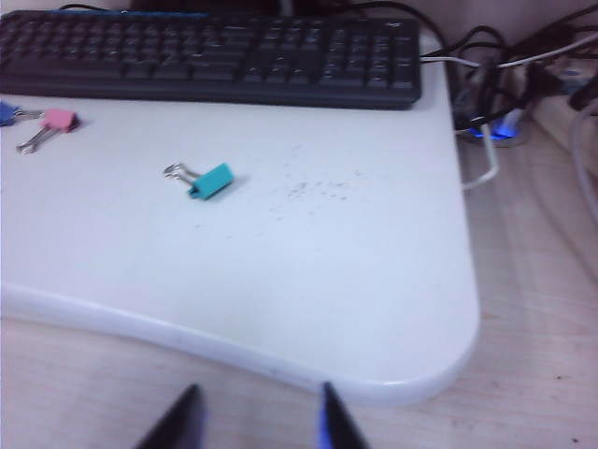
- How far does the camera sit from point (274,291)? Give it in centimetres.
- About 20.5 cm.
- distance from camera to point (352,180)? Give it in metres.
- Its depth is about 0.273 m.
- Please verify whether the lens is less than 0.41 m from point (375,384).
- Yep.
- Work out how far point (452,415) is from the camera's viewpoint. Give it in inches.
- About 8.5 in from the camera.
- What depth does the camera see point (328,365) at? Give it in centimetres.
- The depth is 17.6 cm.
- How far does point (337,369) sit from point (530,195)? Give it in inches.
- That's roughly 10.2 in.
